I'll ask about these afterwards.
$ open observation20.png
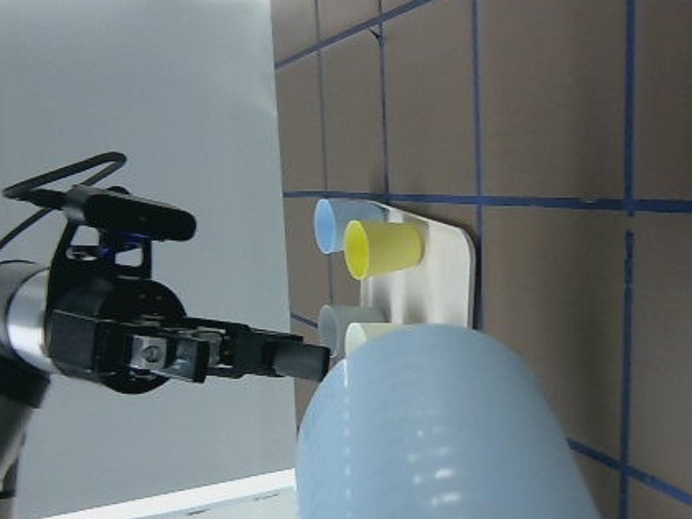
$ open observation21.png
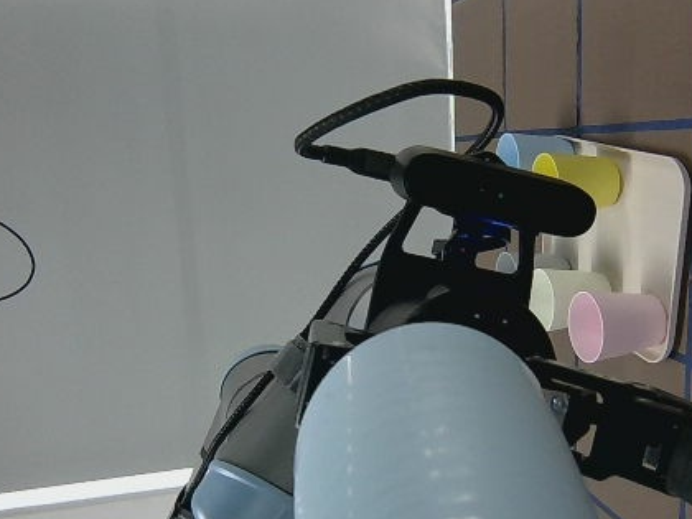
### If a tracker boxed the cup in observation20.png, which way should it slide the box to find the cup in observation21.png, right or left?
Right

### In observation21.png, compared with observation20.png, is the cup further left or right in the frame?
Right

